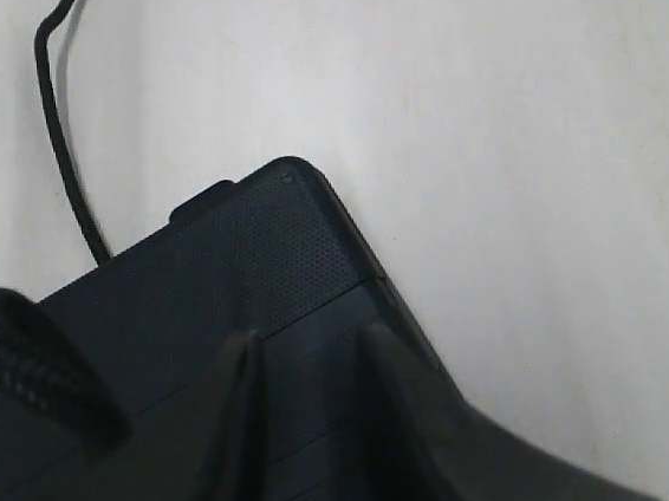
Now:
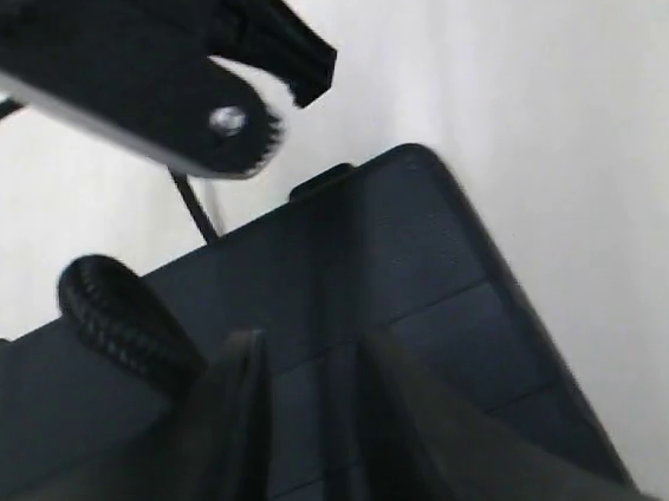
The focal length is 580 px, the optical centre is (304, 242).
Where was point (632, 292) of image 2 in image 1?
[501, 283]
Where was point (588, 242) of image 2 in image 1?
[460, 240]
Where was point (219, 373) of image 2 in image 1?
on the gripper
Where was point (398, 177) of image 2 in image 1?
[276, 190]
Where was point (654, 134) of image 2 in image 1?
[511, 136]
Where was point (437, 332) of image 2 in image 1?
[320, 337]
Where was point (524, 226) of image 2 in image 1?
[403, 228]
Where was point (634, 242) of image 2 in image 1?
[499, 237]
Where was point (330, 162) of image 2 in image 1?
[219, 178]
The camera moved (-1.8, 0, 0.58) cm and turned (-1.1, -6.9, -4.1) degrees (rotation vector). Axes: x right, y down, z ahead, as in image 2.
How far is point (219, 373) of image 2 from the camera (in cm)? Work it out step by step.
In image 1: it moves with the camera, so can't triangulate
Depth ≈ 9.4 cm
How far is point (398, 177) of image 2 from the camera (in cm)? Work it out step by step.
In image 1: (276, 190)
Lens distortion: small
Corrected for the turn = (276, 190) rotated by (1.1, 6.9, 4.1) degrees = (350, 179)
Parallax in x = 350 − 398 = -48 px
Pixels from centre = 350 − 304 = 46 px
Depth = (focal length × move right − pixels from centre × move ahead) ÷ parallax = (580 × (-1.8) − 46 × 0.58) ÷ (-48) = (-1044 − 26.68) ÷ (-48) = -1070.68 ÷ (-48) = 22.3 cm
